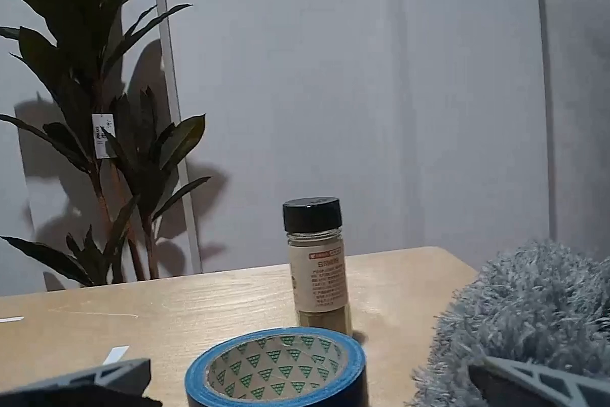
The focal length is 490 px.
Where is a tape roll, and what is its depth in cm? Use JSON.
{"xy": [278, 406], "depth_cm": 23.1}
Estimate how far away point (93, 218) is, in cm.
155.8
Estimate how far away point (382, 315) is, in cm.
44.1
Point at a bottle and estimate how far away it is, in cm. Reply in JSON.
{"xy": [315, 235], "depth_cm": 35.0}
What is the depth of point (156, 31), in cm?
150.0
